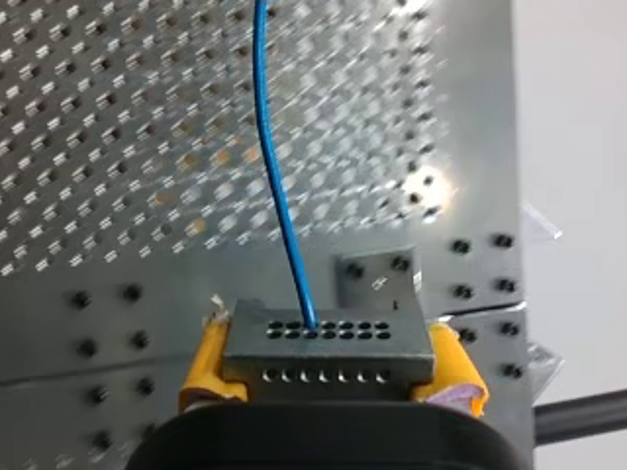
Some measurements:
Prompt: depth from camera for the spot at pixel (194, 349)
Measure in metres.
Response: Around 0.374 m.

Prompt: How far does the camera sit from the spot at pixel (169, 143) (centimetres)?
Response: It's roughly 35.8 cm from the lens.

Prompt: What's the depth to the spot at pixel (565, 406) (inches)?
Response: Roughly 17.7 in from the viewpoint.

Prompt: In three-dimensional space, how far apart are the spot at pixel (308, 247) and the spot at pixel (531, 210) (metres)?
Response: Roughly 0.155 m.

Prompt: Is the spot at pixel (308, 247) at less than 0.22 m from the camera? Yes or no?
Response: no

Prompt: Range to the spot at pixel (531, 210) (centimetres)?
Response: Depth: 39.9 cm.

